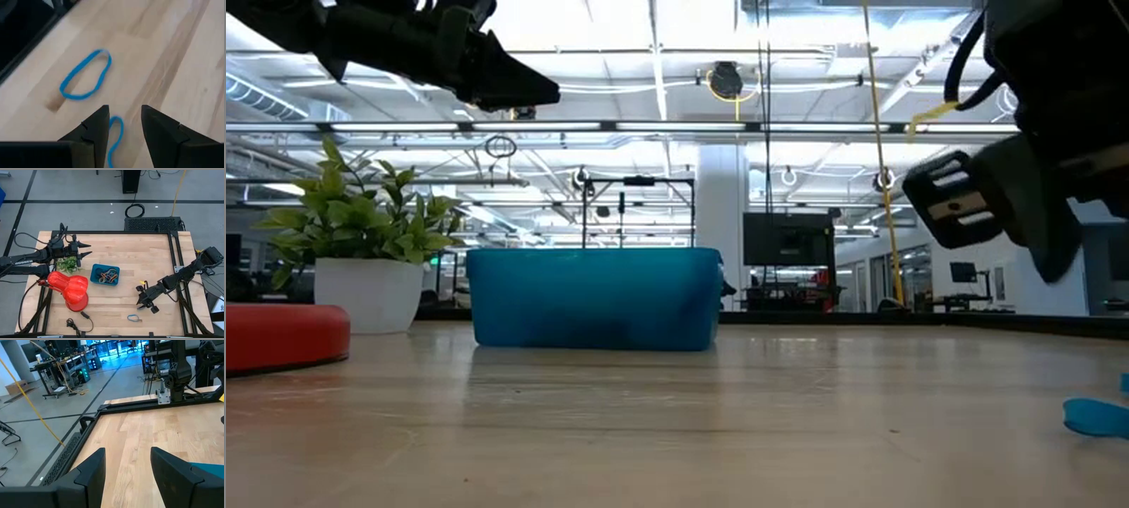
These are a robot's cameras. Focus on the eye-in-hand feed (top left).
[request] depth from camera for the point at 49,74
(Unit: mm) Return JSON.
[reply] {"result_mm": 189}
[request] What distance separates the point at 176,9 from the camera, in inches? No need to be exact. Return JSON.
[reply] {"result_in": 8}
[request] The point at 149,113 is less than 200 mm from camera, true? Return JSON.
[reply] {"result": true}
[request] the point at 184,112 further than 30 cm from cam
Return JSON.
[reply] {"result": false}
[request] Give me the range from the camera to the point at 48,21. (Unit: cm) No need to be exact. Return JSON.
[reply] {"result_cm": 24}
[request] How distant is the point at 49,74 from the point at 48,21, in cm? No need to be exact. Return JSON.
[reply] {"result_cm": 10}
